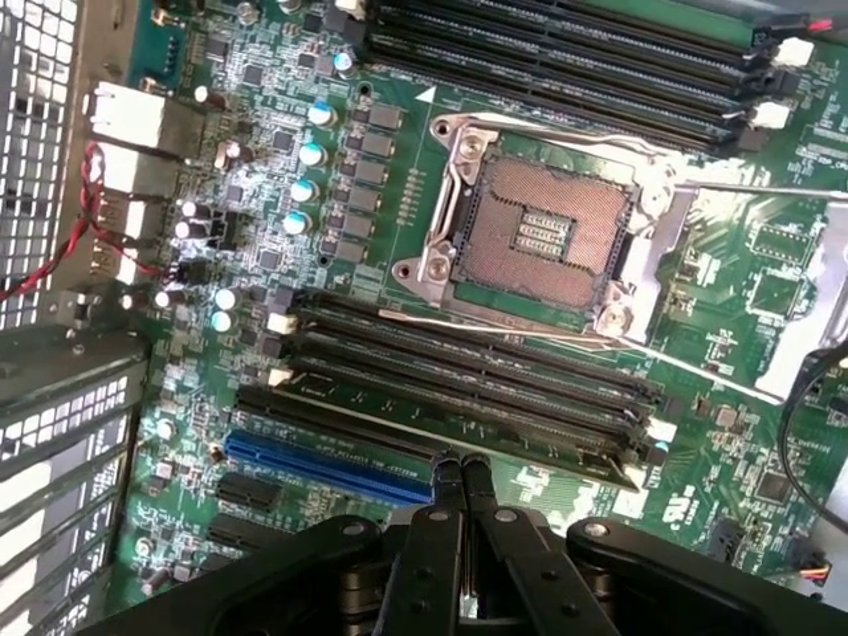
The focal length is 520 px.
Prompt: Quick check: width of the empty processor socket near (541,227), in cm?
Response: 5.7 centimeters

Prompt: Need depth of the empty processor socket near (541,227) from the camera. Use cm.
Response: 19.7 centimeters

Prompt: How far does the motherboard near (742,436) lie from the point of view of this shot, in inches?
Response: 8.1 inches

